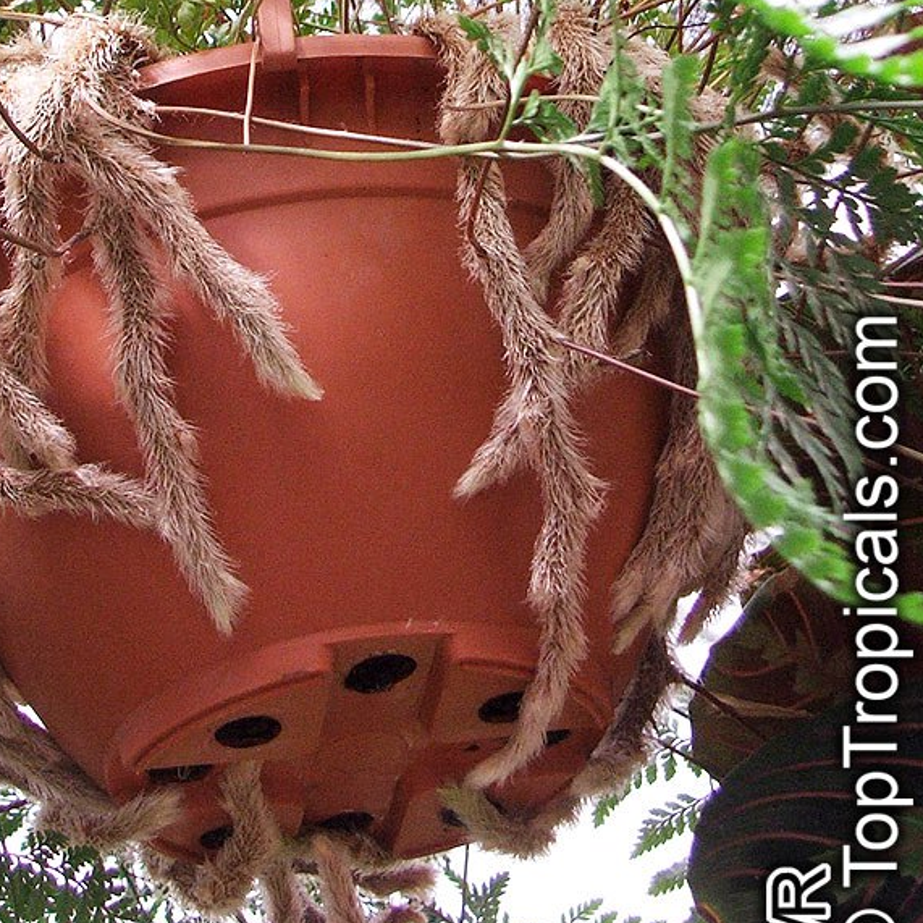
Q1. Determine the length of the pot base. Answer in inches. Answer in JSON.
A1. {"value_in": 5.2}

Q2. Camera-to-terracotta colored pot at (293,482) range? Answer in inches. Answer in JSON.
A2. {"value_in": 25.1}

